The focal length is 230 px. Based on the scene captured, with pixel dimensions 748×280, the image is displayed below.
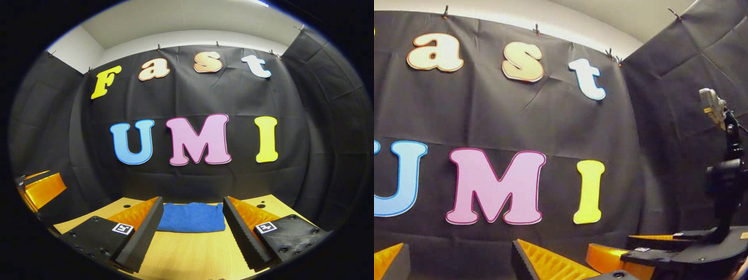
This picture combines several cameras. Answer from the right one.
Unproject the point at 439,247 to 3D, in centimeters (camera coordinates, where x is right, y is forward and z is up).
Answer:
(-33.0, 52.6, -37.4)

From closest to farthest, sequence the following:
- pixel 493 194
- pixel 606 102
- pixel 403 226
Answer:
pixel 403 226 < pixel 493 194 < pixel 606 102

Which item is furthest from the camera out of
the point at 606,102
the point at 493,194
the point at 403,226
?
the point at 606,102

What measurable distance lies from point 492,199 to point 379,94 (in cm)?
53.2

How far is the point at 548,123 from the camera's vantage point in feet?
2.719

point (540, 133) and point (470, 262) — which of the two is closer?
point (470, 262)

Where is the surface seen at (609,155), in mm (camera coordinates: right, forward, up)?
(215, 947, -72)

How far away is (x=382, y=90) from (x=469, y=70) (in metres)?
0.310

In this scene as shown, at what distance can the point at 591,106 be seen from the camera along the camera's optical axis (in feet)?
3.108

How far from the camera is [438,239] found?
1.738ft

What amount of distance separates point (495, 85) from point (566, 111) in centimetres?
29.2

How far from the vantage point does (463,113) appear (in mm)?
655

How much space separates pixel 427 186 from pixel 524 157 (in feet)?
1.091

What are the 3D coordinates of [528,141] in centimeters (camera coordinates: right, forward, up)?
(-11.0, 76.2, -0.6)

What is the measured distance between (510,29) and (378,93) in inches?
25.24

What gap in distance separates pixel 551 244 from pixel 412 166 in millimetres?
563

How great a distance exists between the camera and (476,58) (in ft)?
2.384

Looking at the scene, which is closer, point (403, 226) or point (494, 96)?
point (403, 226)

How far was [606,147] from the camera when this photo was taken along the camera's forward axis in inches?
37.39

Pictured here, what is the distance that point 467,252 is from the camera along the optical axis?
22.40 inches

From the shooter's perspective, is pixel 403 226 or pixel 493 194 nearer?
pixel 403 226

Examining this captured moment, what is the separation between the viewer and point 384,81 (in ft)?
1.722

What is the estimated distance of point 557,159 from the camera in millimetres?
810
